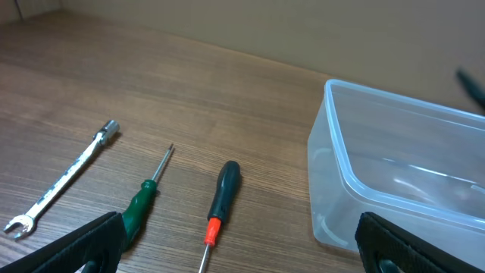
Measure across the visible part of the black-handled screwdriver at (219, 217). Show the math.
Real size ~ 1.8 cm
Edges: (208, 214), (226, 219)
Apparent size = sqrt((226 - 208)**2 + (219 - 214)**2) = 19 px
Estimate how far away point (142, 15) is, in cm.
57.5
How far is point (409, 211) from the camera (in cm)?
18.0
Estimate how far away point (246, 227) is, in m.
0.242
